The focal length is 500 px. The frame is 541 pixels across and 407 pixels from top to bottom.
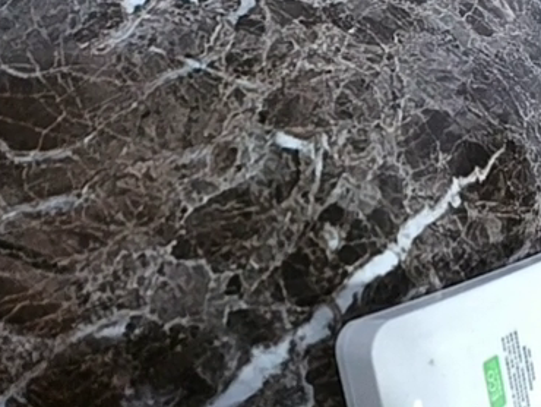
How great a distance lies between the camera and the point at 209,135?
11.7cm

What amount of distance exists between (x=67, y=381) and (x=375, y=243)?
0.08m

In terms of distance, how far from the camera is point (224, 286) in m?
0.11

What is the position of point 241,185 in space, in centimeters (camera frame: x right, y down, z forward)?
(-0.7, -0.4, 11.8)

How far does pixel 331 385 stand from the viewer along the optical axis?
0.381ft

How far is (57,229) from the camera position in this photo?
97 millimetres

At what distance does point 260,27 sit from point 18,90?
0.07 m

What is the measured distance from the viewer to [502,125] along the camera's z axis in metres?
0.17

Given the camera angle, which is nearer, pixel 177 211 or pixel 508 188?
pixel 177 211

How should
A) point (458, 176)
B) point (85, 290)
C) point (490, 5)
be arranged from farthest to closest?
1. point (490, 5)
2. point (458, 176)
3. point (85, 290)

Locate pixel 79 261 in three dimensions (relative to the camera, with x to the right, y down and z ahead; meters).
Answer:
(-0.039, 0.012, 0.098)

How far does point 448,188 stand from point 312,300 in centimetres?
6.1

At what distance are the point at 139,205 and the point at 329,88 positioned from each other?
0.06 metres

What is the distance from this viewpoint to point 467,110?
0.16m

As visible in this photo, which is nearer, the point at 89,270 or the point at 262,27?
the point at 89,270

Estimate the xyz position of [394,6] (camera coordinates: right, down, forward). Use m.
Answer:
(0.041, -0.067, 0.157)

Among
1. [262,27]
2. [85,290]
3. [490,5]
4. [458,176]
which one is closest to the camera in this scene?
[85,290]

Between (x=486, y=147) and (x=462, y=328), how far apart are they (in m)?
0.07

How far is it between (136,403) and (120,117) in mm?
61

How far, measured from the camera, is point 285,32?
0.438 feet

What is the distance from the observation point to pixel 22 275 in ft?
0.30

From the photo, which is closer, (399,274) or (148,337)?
(148,337)

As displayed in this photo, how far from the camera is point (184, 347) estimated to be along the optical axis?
4.07 inches
